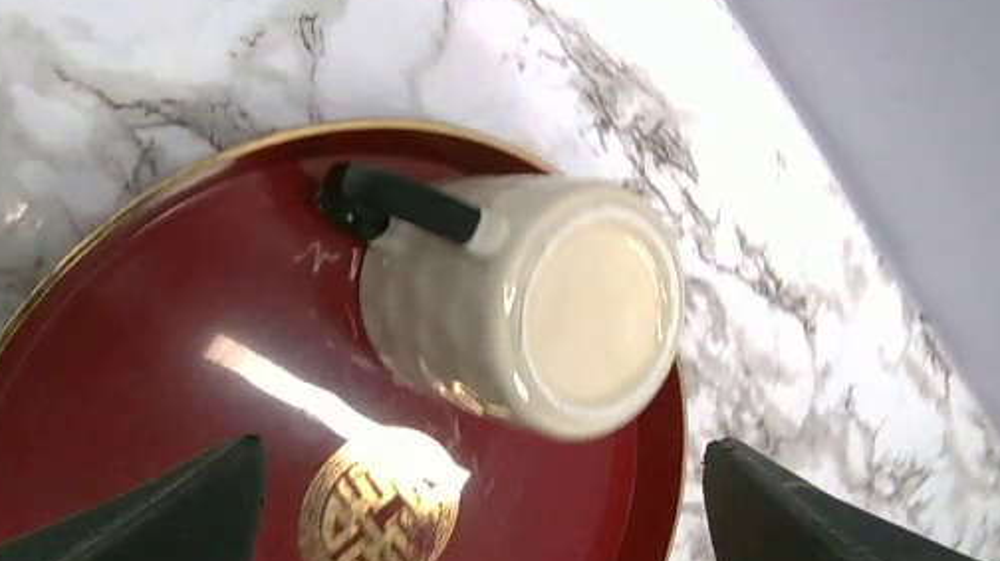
End to end, the cream mug spans about 11.5 centimeters.
The red plate appears at a camera distance of 25.9 centimeters.
For the cream mug, the width is 7.7 centimeters.
Along the camera's viewing axis, the cream mug is 22.6 centimeters out.
